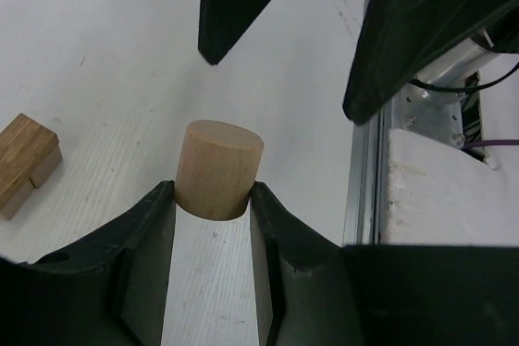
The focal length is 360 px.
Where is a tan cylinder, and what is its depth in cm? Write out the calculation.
Location: (221, 152)
Edge pixels: (179, 161), (254, 180)
Apparent size = sqrt((254 - 179)**2 + (180 - 161)**2) = 77 px
True size ~ 3.0 cm
Distance = focal length * true size / apparent size = 360 * 3.0 / 77 = 14.0 cm
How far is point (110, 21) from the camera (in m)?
0.372
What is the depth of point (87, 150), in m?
0.308
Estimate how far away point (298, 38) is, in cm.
43.0
